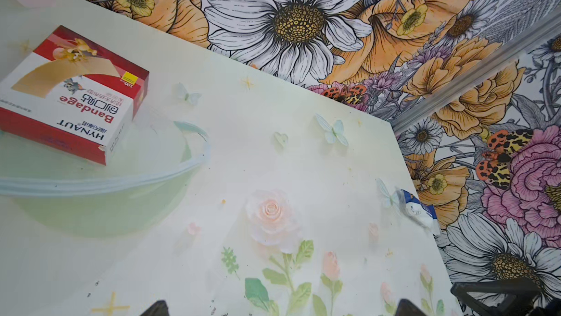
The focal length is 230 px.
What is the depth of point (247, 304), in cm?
32.4
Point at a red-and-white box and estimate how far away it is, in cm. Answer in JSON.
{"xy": [67, 101], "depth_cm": 25.7}
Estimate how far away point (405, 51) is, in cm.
58.1
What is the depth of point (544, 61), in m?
0.589
